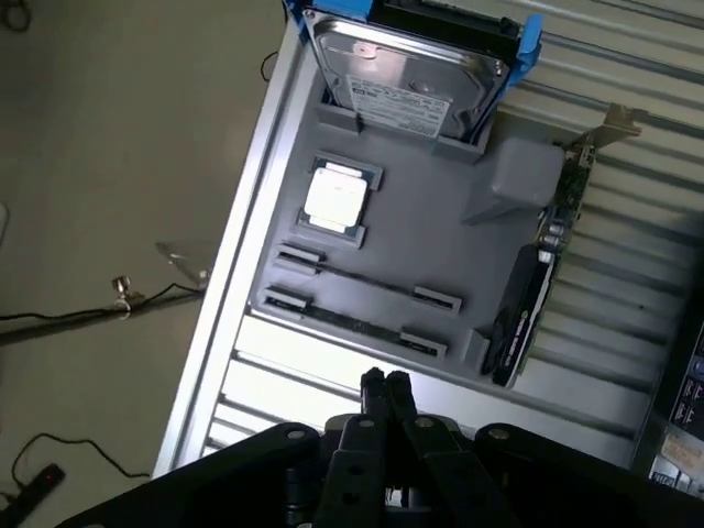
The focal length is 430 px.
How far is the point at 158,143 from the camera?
1260 millimetres

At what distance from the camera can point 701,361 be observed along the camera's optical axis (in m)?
0.31

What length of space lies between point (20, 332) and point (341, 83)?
0.36 meters

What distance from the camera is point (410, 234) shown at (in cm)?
34.1

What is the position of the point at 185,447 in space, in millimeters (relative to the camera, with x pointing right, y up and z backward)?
(-143, -154, -370)

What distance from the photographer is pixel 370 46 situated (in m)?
0.21

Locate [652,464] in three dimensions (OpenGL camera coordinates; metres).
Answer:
(0.225, -0.146, -0.320)

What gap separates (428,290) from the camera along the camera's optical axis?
0.32 meters

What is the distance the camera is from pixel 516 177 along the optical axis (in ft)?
0.66

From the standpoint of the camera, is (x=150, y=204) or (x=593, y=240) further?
(x=150, y=204)

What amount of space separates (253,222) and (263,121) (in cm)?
8.4

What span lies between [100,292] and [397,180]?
1233 millimetres

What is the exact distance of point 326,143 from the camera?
348 millimetres

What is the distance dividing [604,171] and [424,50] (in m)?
0.21

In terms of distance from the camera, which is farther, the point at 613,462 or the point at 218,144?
the point at 218,144

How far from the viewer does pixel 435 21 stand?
19.3 centimetres

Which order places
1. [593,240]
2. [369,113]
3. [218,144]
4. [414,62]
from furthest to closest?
[218,144] > [593,240] > [369,113] > [414,62]
